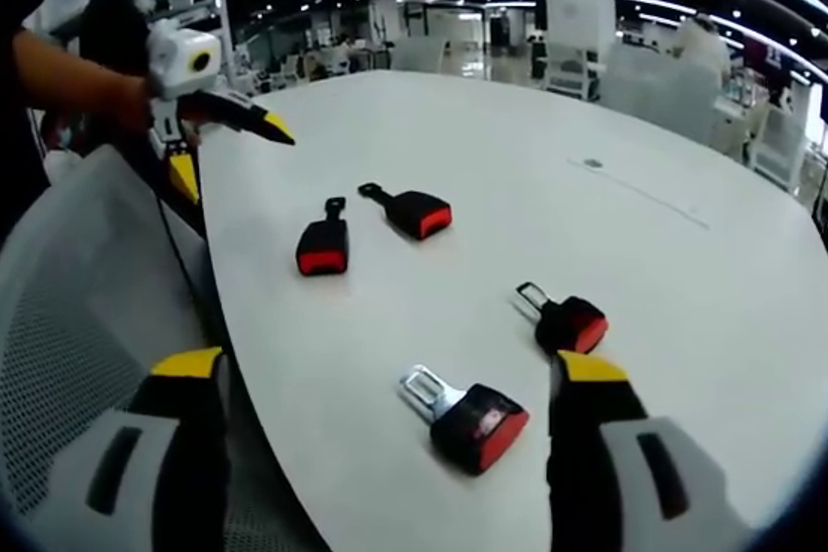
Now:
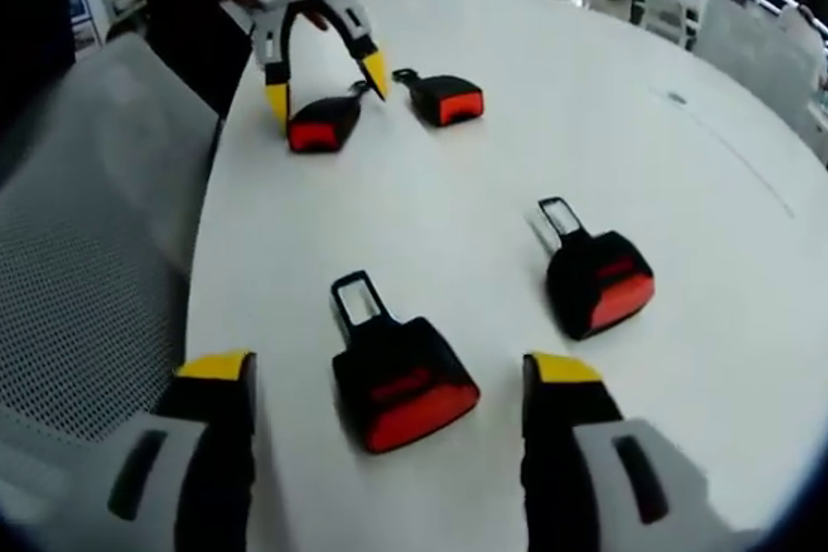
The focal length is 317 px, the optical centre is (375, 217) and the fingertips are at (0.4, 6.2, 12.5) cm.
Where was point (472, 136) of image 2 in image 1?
[447, 242]
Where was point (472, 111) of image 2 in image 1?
[444, 223]
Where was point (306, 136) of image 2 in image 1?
[315, 262]
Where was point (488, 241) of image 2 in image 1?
[489, 325]
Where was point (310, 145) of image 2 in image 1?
[318, 269]
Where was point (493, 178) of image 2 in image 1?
[475, 276]
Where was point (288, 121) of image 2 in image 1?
[297, 252]
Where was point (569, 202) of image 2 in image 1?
[537, 284]
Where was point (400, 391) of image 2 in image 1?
[487, 427]
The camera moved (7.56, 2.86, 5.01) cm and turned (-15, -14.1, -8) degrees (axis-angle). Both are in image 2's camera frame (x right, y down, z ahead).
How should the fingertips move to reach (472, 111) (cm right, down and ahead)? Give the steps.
Same point in image 1: (444, 223)
Lens distortion: too large to triangulate
Depth ≈ 26.0 cm
Right of the camera ≈ 8.6 cm
Down from the camera ≈ -9.4 cm
From the fingertips = (right, down, depth) − fingertips = (8.6, -9.4, 26.0) − (0.4, 6.2, 12.5) = (8.2, -15.6, 13.5) cm
Would the fingertips close on that exact spot? no
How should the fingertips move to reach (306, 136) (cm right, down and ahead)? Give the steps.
Same point in image 1: (315, 262)
Lens distortion: small
Corrected for the turn = (315, 262) rotated by (15, 14.1, 8) degrees = (394, 175)
Parallax in x = 394 − 306 = 88 px
Pixels from centre = 394 − 375 = 19 px
Depth = (focal length × move right − pixels from centre × move ahead) ÷ parallax = (317 × 7.56 − 19 × 5.01) ÷ 88 = (2396.52 − 95.19) ÷ 88 = 2301.33 ÷ 88 = 26.2 cm
Right of the camera ≈ -5.9 cm
Down from the camera ≈ -6.9 cm
From the fingertips = (right, down, depth) − fingertips = (-5.9, -6.9, 26.2) − (0.4, 6.2, 12.5) = (-6.3, -13.1, 13.7) cm
Would the fingertips close on that exact spot? no
